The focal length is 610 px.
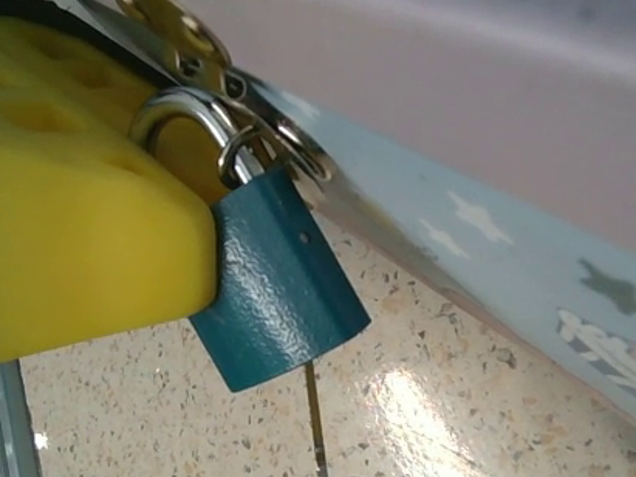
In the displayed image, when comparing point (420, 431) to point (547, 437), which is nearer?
point (547, 437)

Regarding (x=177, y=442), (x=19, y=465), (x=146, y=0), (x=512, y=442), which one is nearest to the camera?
(x=146, y=0)

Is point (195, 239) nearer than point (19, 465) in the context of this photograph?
Yes

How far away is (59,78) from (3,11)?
0.085 ft

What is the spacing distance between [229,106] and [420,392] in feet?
0.330

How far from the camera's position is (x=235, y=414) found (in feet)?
0.656

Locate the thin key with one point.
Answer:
[314,422]

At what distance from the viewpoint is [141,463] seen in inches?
9.10

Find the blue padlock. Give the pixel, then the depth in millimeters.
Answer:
[283, 285], 79 millimeters

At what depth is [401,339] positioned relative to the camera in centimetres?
16.2

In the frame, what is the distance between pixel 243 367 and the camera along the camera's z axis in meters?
0.083

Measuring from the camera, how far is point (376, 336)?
0.167 metres

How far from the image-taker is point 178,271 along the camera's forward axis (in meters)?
0.080

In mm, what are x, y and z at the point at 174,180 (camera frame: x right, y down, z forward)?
(-19, -7, 81)

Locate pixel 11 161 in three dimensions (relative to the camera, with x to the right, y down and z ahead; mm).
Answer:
(-36, -9, 72)

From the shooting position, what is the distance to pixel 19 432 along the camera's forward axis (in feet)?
1.034

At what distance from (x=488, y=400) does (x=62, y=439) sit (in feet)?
0.718

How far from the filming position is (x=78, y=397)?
27.6 centimetres
